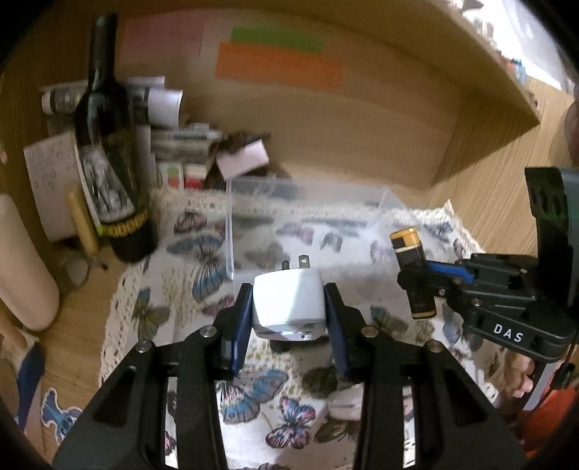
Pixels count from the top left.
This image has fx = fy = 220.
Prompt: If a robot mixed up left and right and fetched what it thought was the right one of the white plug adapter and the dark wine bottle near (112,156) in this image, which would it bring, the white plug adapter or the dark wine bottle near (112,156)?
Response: the dark wine bottle

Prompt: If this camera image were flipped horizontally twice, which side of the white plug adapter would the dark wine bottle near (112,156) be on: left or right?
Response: left

